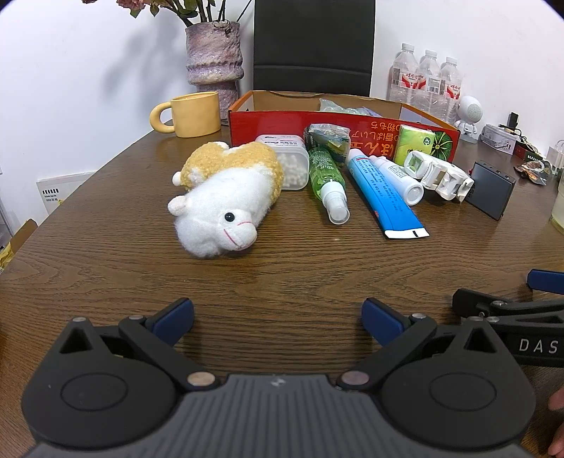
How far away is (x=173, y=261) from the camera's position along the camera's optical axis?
18.9 cm

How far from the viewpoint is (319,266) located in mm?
187

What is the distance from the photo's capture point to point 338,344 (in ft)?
0.452

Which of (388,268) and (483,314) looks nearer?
(483,314)

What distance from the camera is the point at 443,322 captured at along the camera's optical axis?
0.464 feet

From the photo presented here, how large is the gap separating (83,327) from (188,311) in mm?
65

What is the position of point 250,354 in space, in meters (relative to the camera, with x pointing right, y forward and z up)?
(-0.016, 0.133, -0.064)

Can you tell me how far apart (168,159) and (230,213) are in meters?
0.252

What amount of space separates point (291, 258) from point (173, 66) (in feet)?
2.150

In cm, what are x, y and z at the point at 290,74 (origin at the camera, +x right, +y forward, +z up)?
(2.2, 47.6, 34.1)

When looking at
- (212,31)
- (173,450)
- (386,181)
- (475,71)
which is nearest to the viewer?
(173,450)

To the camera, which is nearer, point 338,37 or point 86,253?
point 86,253

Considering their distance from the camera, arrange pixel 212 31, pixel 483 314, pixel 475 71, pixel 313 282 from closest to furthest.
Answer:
pixel 483 314 < pixel 313 282 < pixel 212 31 < pixel 475 71

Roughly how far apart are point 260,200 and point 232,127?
0.155 metres

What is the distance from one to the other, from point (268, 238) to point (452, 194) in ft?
0.673

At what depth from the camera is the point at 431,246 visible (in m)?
0.204

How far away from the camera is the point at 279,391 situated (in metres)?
0.054

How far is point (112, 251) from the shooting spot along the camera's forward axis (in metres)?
0.197

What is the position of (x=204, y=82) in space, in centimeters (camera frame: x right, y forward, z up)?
(-16.2, 47.9, 33.2)

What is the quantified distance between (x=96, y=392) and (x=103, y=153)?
0.904 m

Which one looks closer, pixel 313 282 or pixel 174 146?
pixel 313 282

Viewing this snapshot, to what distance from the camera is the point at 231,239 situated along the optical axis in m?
0.171

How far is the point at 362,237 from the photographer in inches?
8.38
